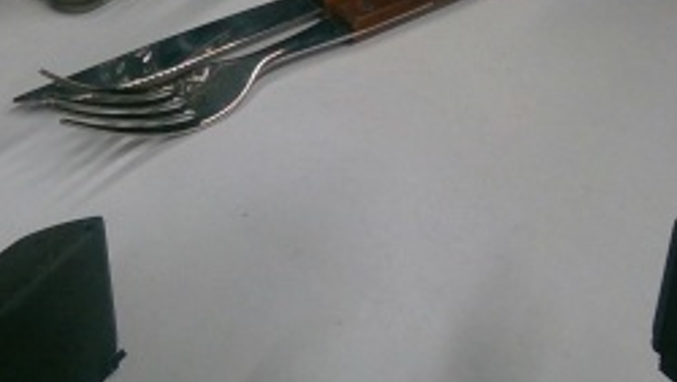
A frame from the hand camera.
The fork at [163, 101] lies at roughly 18 centimetres from the camera.
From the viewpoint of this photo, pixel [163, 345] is 13 centimetres away.
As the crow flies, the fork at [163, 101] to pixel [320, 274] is 7 centimetres.
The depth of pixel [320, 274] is 15 centimetres.
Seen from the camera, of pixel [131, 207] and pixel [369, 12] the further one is pixel [369, 12].
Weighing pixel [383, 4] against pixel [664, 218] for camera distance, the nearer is pixel [664, 218].
